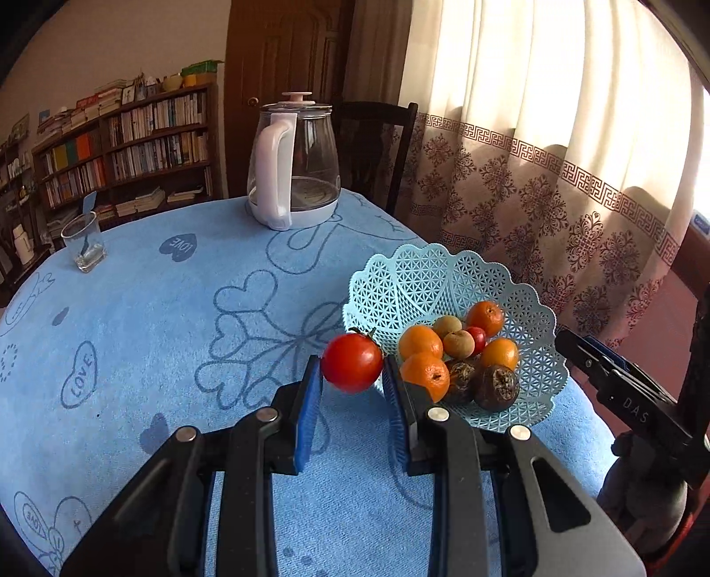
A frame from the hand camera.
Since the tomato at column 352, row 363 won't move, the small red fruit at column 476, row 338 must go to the left in the image to meet it.
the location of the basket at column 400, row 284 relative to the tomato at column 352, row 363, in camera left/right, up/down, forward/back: 5.0 cm to the right, 3.8 cm up and 17.5 cm forward
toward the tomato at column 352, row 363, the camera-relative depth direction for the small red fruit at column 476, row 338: closer
